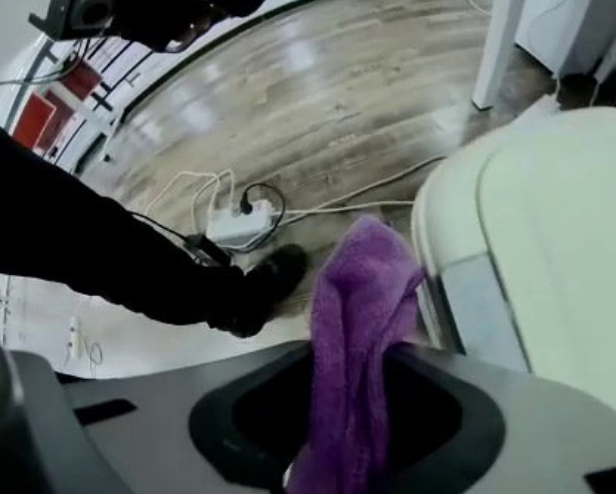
- estimated depth of the surface at (263, 144): 29.5 inches
- foreground pick, the purple cloth near (359, 295) vs the surface at (324, 235): the purple cloth near (359, 295)
- the surface at (365, 105) vs the surface at (375, 243) nearer: the surface at (375, 243)
- measured depth of the surface at (446, 213): 3.9 inches
- point-to-point distance the surface at (263, 144)–the purple cloth near (359, 295): 31.0 inches
- camera-to-surface at (547, 193) distance: 2.8 inches
